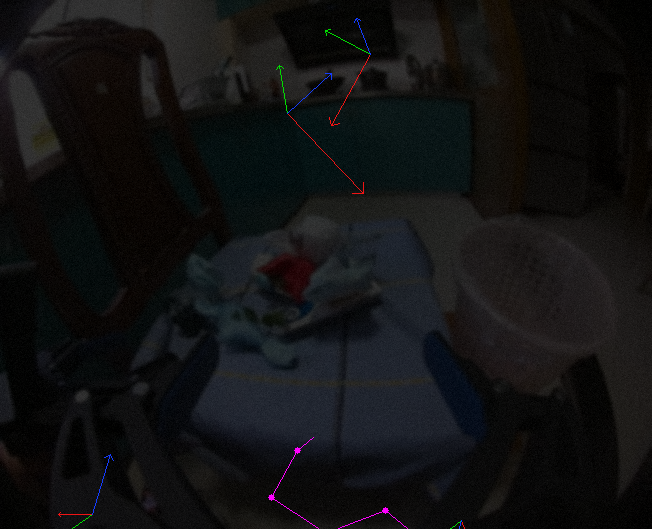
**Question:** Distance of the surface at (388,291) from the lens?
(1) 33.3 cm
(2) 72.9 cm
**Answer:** 1

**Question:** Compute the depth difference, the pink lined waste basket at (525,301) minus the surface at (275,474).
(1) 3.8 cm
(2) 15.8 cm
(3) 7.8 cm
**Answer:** 2

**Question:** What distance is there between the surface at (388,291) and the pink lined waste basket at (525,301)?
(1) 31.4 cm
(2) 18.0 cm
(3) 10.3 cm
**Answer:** 1

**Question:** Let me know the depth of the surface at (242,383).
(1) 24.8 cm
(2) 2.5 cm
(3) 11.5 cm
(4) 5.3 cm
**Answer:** 1

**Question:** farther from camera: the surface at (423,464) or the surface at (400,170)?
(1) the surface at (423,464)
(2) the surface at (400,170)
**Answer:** 2

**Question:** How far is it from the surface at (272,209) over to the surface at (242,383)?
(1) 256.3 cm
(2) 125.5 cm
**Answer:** 2

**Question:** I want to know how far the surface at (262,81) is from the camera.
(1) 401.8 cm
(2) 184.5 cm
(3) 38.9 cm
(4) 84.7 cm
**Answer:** 2

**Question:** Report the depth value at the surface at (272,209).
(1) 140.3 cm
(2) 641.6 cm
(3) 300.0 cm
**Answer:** 1

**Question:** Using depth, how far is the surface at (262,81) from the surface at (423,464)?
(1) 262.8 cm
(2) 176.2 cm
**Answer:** 1

